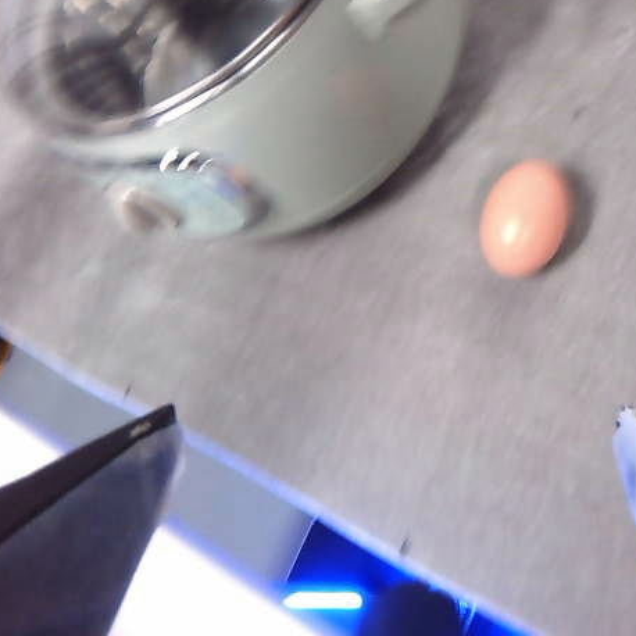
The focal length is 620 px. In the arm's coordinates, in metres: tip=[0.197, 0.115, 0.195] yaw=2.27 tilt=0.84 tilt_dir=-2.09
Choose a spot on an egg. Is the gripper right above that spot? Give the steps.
Egg: at (528, 218)
Spot straight below the gripper: (542, 504)
Offset right in the image ≈ 0.010 m, after correcting for the viewing angle (in raw pixels, the point is left of the landing spot)
Offset up in the image ≈ 0.129 m
Image right, in the arm's axes = (cos(yaw), sin(yaw)) = (cos(2.27), sin(2.27)) = (-0.644, 0.765)
Image up, in the arm's axes = (-sin(yaw), cos(yaw)) = (-0.765, -0.644)
Move = offset right × image right + offset up × image up = 0.010 × (-0.644, 0.765) + 0.129 × (-0.765, -0.644) = (-0.105, -0.075) m
Goal = tip + move = (0.197, 0.115) + (-0.105, -0.075) = (0.092, 0.040) m
Length of the move = √((-0.105)² + (-0.075)²) = 0.129 m
Lined up (within 0.02 m)? 0.129 ≥ 0.02, so no
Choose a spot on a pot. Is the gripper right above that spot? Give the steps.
Pot: at (253, 124)
Spot straight below the gripper: (542, 504)
Offset right in the image ≈ -0.101 m
Offset up in the image ≈ 0.158 m
Image right, in the arm's axes = (cos(yaw), sin(yaw)) = (cos(2.27), sin(2.27)) = (-0.644, 0.765)
Image up, in the arm's axes = (-sin(yaw), cos(yaw)) = (-0.765, -0.644)
Move = offset right × image right + offset up × image up = -0.101 × (-0.644, 0.765) + 0.158 × (-0.765, -0.644) = (-0.056, -0.179) m
Goal = tip + move = (0.197, 0.115) + (-0.056, -0.179) = (0.141, -0.064) m
Length of the move = √((-0.056)² + (-0.179)²) = 0.188 m
Lined up (within 0.02 m)? 0.188 ≥ 0.02, so no
